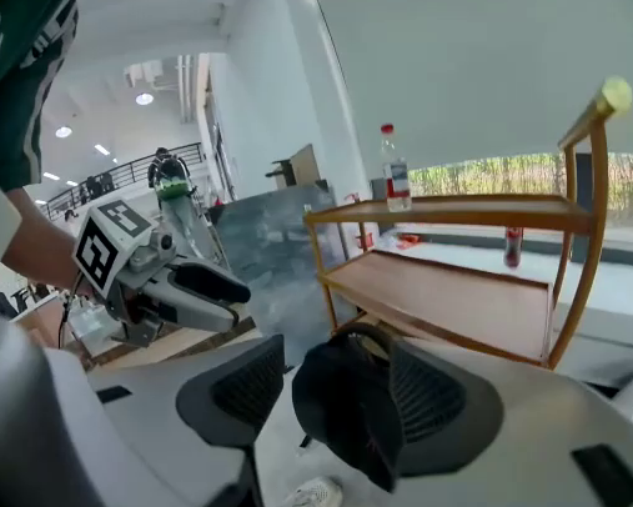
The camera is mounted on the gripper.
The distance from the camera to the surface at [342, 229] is nine hundred sixteen millimetres.
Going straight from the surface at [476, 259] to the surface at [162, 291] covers nine hundred eight millimetres.
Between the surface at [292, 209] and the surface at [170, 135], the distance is eight thousand two hundred sixty-six millimetres.
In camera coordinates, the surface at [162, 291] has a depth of one hundred fifty-two millimetres.
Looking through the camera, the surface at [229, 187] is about five thousand one hundred forty-six millimetres away.
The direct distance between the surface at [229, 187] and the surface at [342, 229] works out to five thousand three hundred forty millimetres.
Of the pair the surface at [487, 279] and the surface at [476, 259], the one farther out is the surface at [476, 259].
